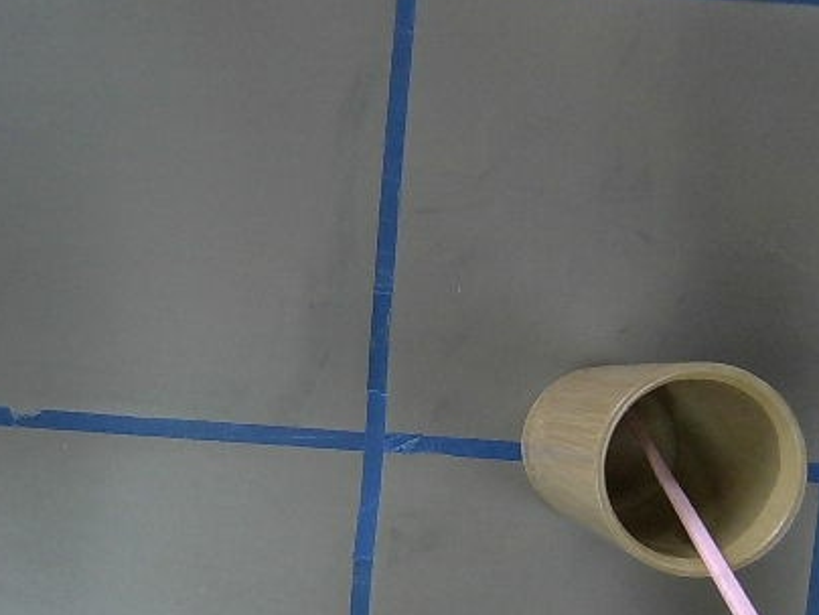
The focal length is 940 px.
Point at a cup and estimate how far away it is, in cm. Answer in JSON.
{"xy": [726, 429], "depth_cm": 41.1}
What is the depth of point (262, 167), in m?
0.478
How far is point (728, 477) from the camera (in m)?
0.410
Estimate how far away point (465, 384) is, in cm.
48.5
